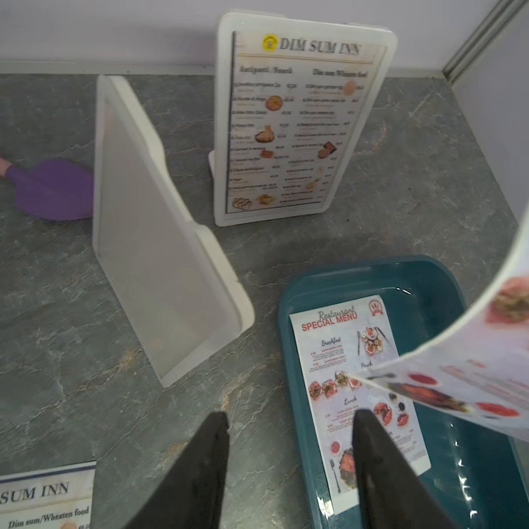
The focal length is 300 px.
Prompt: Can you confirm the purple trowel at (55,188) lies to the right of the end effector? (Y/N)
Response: N

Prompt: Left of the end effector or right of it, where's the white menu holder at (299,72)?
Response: right

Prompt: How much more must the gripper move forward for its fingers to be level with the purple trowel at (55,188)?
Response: about 279mm

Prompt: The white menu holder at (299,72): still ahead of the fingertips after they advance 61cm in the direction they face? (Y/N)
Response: N

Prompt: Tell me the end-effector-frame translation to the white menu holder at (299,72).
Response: 14mm right, 109mm up, 249mm forward

